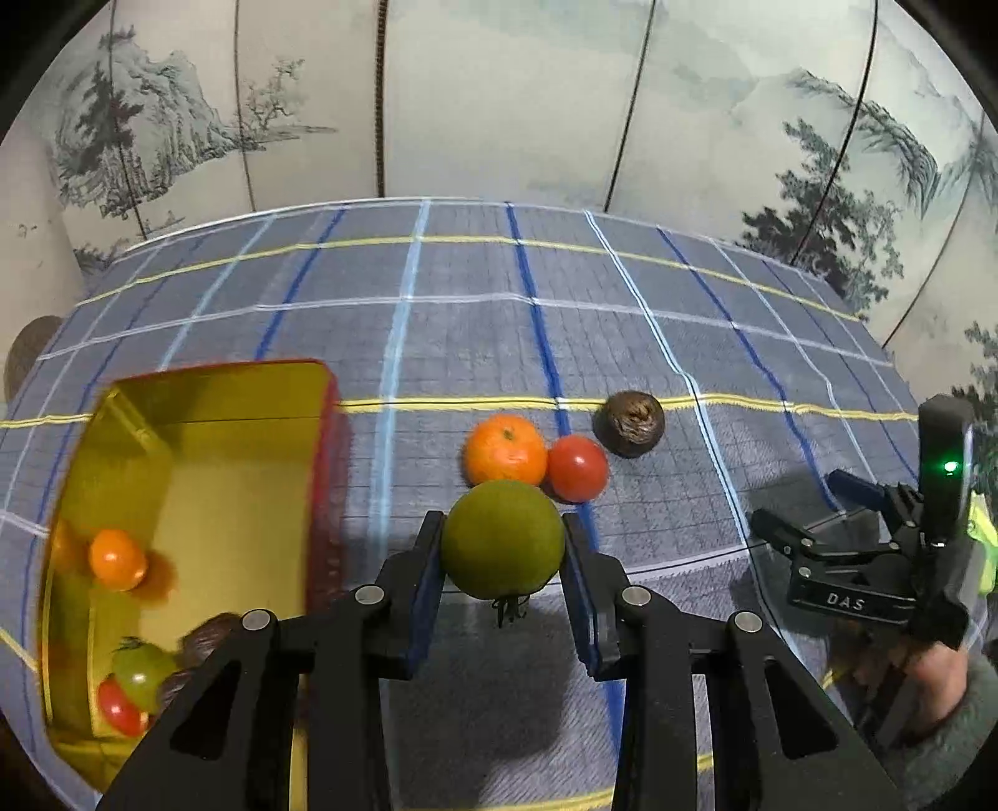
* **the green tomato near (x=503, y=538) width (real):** 3.4 cm
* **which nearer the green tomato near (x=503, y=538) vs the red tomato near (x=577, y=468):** the green tomato
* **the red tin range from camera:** 18.2 cm
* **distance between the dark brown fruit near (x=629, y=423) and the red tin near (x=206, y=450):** 25.1 cm
